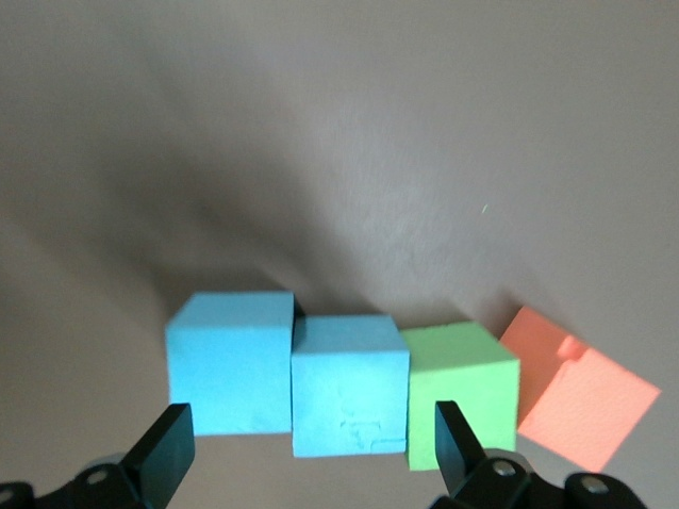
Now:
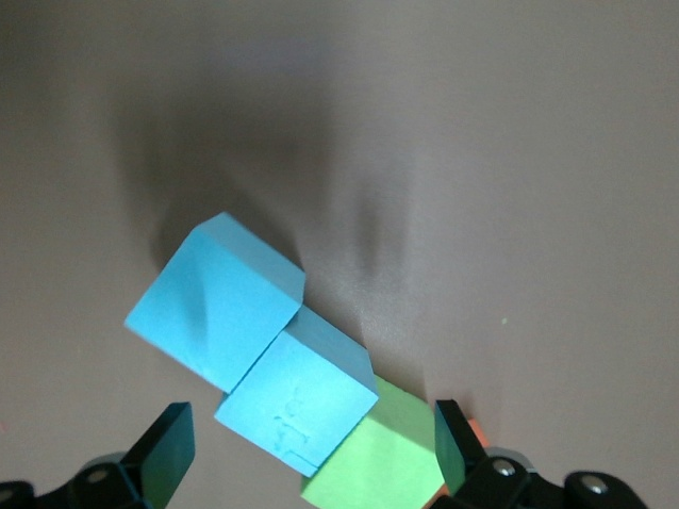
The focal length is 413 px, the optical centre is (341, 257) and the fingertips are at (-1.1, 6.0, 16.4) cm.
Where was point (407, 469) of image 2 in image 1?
[480, 390]
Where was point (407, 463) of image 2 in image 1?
[476, 387]
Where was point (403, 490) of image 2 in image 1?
[490, 408]
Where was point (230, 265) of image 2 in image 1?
[212, 338]
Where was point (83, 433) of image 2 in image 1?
out of view
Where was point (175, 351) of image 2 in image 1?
[226, 429]
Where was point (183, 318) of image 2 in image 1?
[211, 401]
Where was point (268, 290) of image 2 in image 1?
[256, 334]
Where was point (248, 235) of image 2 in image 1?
[223, 297]
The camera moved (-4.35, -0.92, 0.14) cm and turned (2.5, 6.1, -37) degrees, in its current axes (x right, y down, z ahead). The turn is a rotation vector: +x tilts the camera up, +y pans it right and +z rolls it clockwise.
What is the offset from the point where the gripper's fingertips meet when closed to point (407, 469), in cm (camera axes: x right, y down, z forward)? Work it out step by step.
Match in image 1: (480, 390)
Lens distortion: small
Without the rotation = (480, 390) rotated by (-2.5, -6.1, 37) degrees = (325, 450)
Disparity in x = 325 - 407 = -82 px
Pixels from centre = 325 - 341 = -16 px
Depth = (focal length × move right - pixels from centre × move ahead) / disparity = (413 × (-4.35) - (-16) × 0.14) / (-82) = (-1796.55 - (-2.24)) / (-82) = -1794.31 / (-82) = 21.9 cm
Right of the camera = (x - centre x) × depth / focal length = (407 - 341) × 21.9 / 413 = 3.5 cm
Down from the camera = (y - centre y) × depth / focal length = (469 - 257) × 21.9 / 413 = 11.2 cm
From the fingertips = (right, down, depth) - fingertips = (3.5, 11.2, 21.9) - (-1.1, 6.0, 16.4) = (4.6, 5.2, 5.5) cm
Between the fingers? no
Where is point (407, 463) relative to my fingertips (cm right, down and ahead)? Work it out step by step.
Match in image 1: (476, 387)
Lens distortion: small
Without the rotation = (476, 387) rotated by (-2.5, -6.1, 37) degrees = (324, 445)
Disparity in x = 324 - 407 = -83 px
Pixels from centre = 324 - 341 = -17 px
Depth = (focal length × move right - pixels from centre × move ahead) / disparity = (413 × (-4.35) - (-17) × 0.14) / (-83) = (-1796.55 - (-2.38)) / (-83) = -1794.17 / (-83) = 21.6 cm
Right of the camera = (x - centre x) × depth / focal length = (407 - 341) × 21.6 / 413 = 3.5 cm
Down from the camera = (y - centre y) × depth / focal length = (463 - 257) × 21.6 / 413 = 10.8 cm
From the fingertips = (right, down, depth) - fingertips = (3.5, 10.8, 21.6) - (-1.1, 6.0, 16.4) = (4.6, 4.8, 5.2) cm
Between the fingers? no
